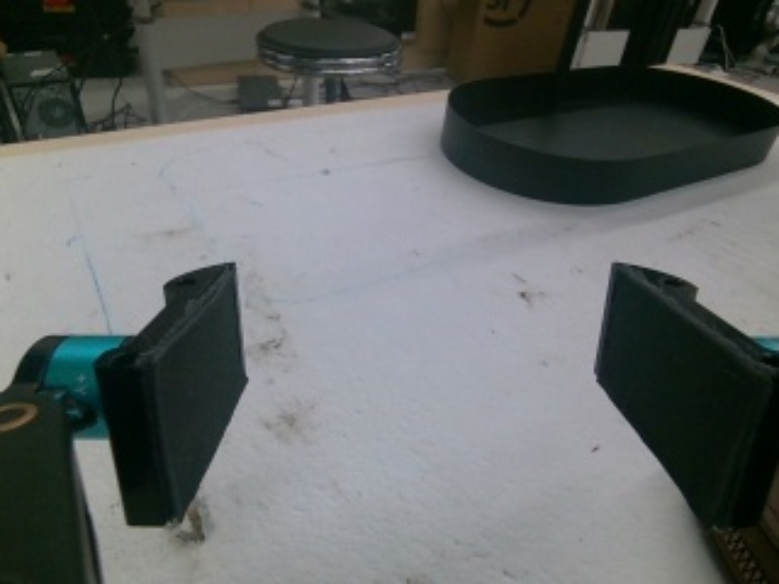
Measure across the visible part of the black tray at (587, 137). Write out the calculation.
Physical span ≈ 24.5 cm
Edges: (441, 136), (775, 136)
Span in the image = 775 - 441 = 334 px
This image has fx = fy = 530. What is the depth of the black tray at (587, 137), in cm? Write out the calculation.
Distance from the camera = focal length · physical span / span in the image = 530 · 24.5 / 334 = 38.9 cm
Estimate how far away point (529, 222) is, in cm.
30.1
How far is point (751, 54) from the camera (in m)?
3.30
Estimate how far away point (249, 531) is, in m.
0.15
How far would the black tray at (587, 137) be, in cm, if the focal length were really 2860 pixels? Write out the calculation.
Distance from the camera = focal length · physical span / span in the image = 2860 · 24.5 / 334 = 209.8 cm
